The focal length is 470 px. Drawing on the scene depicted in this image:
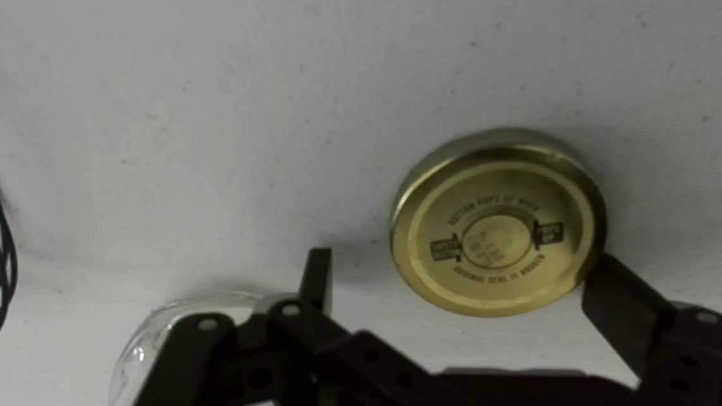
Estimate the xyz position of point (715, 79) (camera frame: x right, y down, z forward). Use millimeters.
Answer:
(93, -33, 121)

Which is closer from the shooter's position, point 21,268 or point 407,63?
point 407,63

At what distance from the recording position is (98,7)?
12.4 centimetres

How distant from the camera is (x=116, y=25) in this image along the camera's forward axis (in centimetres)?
12.7

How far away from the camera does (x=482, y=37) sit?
0.12 meters

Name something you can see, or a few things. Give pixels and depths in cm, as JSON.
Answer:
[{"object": "gold lid", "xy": [498, 237], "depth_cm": 14.4}]

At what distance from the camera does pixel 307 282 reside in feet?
0.43

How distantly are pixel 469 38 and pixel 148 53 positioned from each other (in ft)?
0.28

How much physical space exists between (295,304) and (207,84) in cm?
6.7

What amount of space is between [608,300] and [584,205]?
1.25 inches

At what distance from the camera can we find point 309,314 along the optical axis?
11.2 cm

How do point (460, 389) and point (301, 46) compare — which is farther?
point (301, 46)

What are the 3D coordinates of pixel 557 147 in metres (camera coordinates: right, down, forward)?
(0.056, -0.016, 0.131)

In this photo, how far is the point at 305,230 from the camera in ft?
0.52

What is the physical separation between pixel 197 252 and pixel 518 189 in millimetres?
111

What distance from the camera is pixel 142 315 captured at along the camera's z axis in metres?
0.19

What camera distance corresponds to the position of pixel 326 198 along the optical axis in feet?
0.50

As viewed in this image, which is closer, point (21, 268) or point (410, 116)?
point (410, 116)
